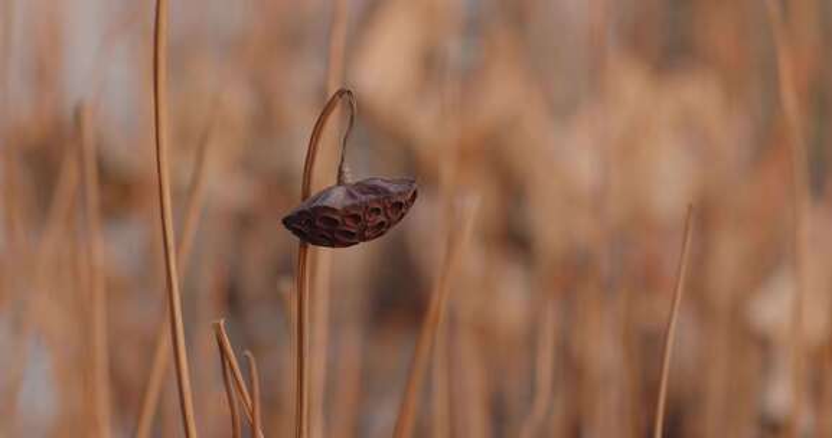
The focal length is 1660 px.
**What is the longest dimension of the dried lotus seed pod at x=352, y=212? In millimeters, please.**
90 millimeters

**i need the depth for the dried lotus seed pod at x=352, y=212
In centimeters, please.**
110.5 centimeters

